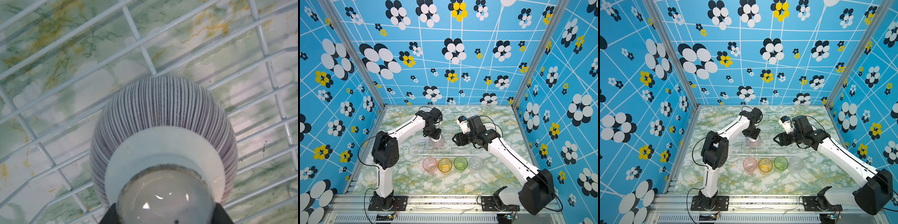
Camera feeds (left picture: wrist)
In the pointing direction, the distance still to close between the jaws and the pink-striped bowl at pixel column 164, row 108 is 0.029 m.
